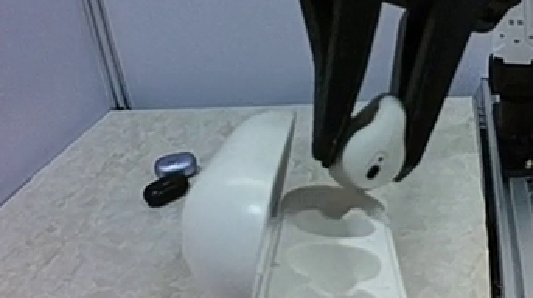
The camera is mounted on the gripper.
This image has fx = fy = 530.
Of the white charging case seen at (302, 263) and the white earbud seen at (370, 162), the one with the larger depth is the white earbud.
